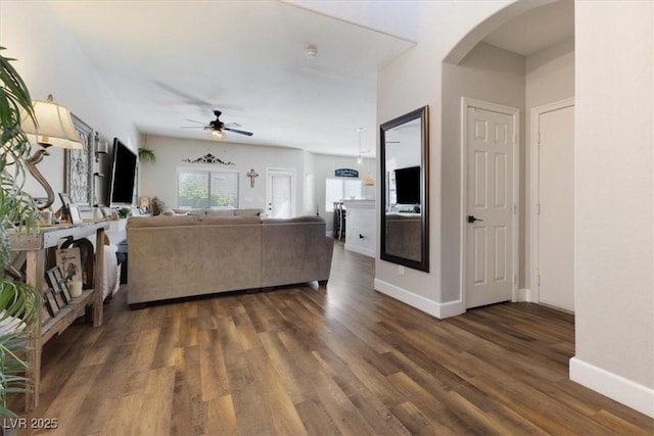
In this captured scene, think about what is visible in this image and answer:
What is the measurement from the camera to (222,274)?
10.5ft

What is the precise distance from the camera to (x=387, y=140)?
11.1 feet

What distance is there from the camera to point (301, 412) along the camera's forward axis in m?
1.47

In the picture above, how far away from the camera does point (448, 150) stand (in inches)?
108

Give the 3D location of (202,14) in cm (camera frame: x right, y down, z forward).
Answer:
(-109, -179, 262)

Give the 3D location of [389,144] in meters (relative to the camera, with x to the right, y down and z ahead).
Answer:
(0.71, -0.83, 3.38)

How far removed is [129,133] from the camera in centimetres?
566

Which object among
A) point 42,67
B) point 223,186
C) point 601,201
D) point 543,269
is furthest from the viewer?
point 223,186

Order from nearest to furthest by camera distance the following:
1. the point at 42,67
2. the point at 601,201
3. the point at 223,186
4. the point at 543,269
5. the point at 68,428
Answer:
the point at 68,428
the point at 601,201
the point at 42,67
the point at 543,269
the point at 223,186

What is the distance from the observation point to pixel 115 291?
11.3ft

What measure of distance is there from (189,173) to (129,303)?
17.4 ft

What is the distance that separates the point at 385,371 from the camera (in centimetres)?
183

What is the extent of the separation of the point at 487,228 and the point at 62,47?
14.5 feet

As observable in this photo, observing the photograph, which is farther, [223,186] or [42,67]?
[223,186]

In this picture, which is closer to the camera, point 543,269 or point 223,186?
point 543,269

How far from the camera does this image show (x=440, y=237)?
2.72 metres

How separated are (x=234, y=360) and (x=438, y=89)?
9.07 feet

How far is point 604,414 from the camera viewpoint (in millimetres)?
1462

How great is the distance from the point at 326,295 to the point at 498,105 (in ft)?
8.80

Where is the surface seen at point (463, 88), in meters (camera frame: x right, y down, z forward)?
(1.29, -1.23, 2.82)

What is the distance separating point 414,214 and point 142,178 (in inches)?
264

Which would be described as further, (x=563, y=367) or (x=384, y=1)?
(x=384, y=1)

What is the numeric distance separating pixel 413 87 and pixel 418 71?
14cm
